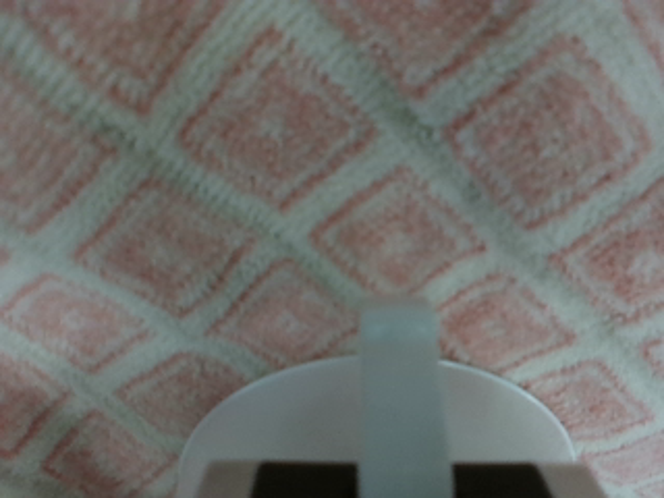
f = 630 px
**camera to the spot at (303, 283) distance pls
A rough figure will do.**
9 cm

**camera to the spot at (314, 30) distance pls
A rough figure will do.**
7 cm

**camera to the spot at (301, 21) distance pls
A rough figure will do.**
7 cm

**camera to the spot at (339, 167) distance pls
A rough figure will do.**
8 cm

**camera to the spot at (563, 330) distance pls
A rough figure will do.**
9 cm

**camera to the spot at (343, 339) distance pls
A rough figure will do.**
10 cm

